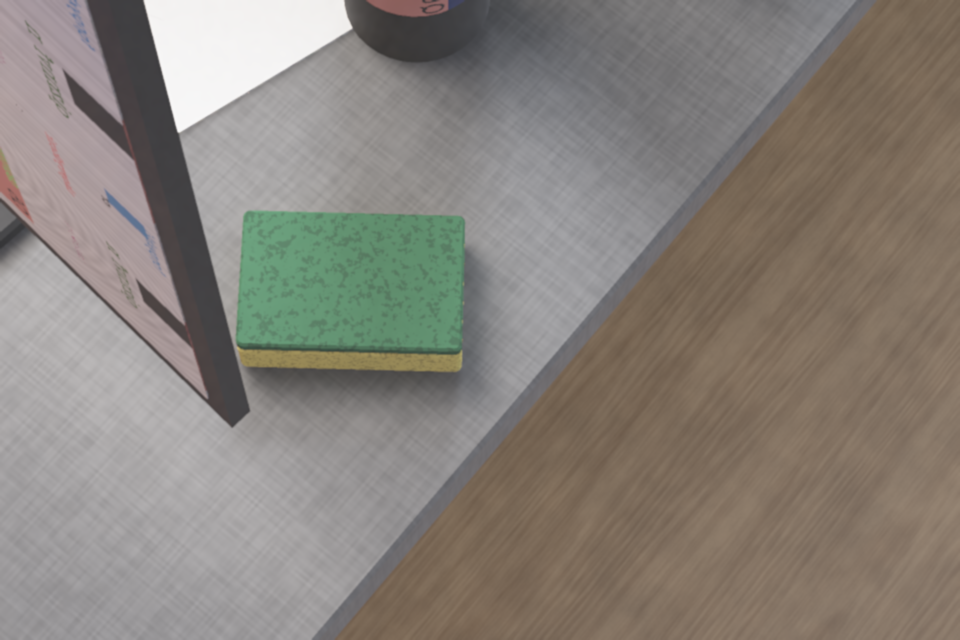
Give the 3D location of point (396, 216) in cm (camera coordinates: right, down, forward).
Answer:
(-3.2, -4.0, 87.9)

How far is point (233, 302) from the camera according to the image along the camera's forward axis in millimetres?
894

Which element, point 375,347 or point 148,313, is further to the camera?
point 375,347

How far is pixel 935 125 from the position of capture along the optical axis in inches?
63.67

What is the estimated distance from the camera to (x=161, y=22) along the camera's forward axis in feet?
3.062

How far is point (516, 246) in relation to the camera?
2.964ft

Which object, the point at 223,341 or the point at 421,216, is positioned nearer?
the point at 223,341

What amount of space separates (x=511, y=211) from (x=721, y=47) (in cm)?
11.3

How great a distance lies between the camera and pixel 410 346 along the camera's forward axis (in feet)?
2.823

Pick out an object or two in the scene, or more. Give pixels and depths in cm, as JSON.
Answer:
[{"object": "sponge", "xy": [351, 291], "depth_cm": 86.8}]

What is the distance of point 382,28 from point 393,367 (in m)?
0.136

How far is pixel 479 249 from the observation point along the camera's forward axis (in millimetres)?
903

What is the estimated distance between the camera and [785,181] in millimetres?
1601

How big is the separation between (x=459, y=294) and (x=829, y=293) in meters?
0.746

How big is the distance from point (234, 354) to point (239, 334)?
19.0 cm

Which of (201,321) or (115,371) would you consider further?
(115,371)

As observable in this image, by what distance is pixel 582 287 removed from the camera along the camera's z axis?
2.946 feet

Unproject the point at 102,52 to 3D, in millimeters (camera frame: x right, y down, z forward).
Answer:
(-81, -57, 492)
